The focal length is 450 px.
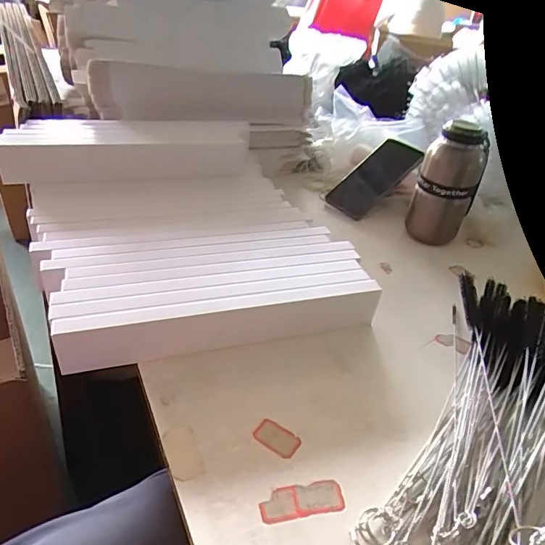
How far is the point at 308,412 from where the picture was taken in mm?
390

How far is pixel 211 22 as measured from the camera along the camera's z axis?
3.122ft

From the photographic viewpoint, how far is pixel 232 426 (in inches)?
14.56

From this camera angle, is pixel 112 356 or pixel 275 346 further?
pixel 275 346

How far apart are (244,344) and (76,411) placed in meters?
0.666

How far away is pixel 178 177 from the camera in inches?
24.26

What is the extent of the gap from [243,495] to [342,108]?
662 millimetres

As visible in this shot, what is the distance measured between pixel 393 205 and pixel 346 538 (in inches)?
19.29

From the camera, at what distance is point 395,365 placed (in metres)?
0.440

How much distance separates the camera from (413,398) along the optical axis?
405 mm

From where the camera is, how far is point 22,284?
1292 millimetres

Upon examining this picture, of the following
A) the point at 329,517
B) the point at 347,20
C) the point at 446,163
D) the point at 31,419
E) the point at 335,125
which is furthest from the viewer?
the point at 347,20

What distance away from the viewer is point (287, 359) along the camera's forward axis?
0.436 metres

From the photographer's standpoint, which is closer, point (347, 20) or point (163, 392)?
point (163, 392)

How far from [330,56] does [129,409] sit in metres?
0.877

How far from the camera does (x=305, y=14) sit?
1438mm

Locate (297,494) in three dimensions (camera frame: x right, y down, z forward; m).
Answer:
(0.018, 0.162, 0.326)

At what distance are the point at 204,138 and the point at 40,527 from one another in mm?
481

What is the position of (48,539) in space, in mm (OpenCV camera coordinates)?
(-164, 196, 326)

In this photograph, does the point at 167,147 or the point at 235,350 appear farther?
the point at 167,147

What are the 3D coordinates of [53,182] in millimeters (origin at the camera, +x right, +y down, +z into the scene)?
(-270, -111, 550)

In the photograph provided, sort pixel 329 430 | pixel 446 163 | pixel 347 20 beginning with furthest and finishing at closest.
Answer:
pixel 347 20
pixel 446 163
pixel 329 430

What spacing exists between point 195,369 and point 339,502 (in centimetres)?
17.0
